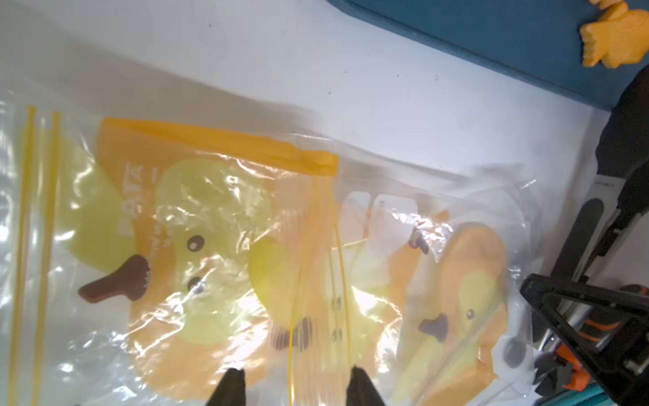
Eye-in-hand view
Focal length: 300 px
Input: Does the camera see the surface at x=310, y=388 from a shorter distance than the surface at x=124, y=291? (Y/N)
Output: N
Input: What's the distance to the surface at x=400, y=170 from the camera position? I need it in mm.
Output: ~196 millimetres
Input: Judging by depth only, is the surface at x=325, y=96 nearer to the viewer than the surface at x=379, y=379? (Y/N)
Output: Y
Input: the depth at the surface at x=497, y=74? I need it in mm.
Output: ~220 millimetres
